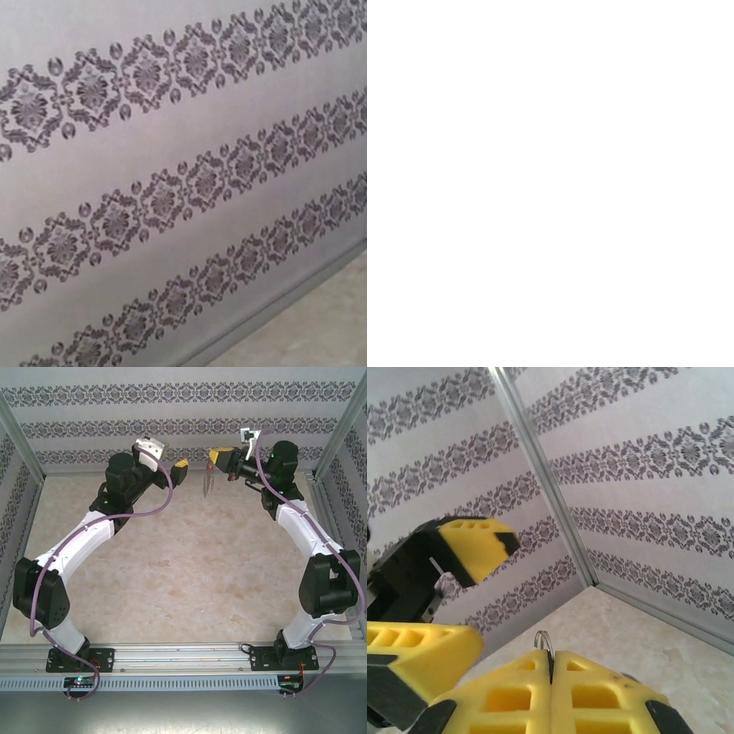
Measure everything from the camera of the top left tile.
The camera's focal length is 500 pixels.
* **deeper object, the point at (x=356, y=53) vs the point at (x=171, y=15):** the point at (x=356, y=53)
* **the patterned back wall at (x=74, y=134) distance to camera:** 431 millimeters
* **the point at (x=255, y=114) depth from viewpoint:** 573 millimeters
* **nearer the camera, the point at (x=76, y=122) or the point at (x=341, y=277):** the point at (x=76, y=122)
